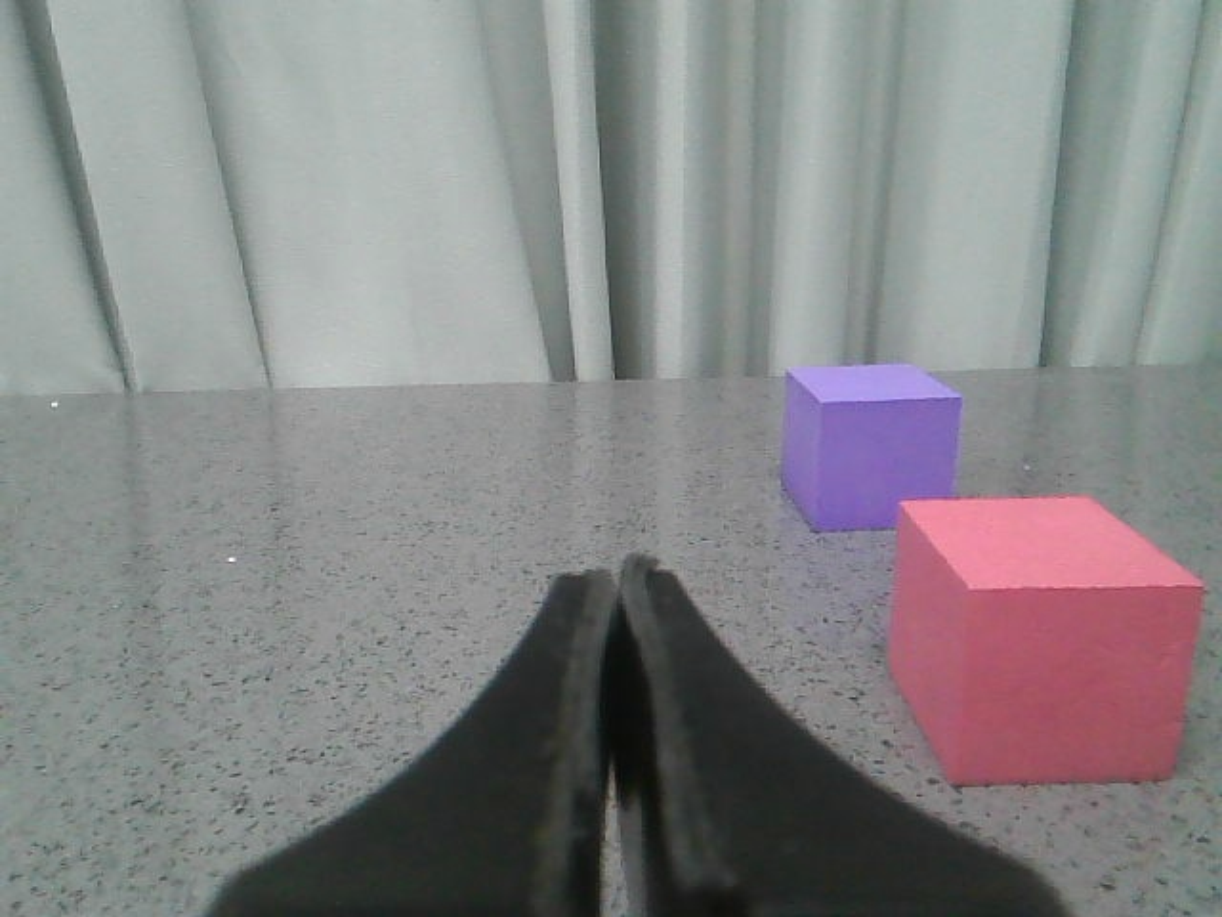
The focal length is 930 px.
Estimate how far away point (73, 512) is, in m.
0.452
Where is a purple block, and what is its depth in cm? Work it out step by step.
Position in the image: (871, 430)
Opposite edges: (783, 447), (955, 447)
Size in the image = 955 - 783 = 172 px
Real size ~ 7.9 cm
Distance = focal length * real size / size in the image = 930 * 7.9 / 172 = 42.7 cm
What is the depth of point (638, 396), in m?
0.629
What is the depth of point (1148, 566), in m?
0.245
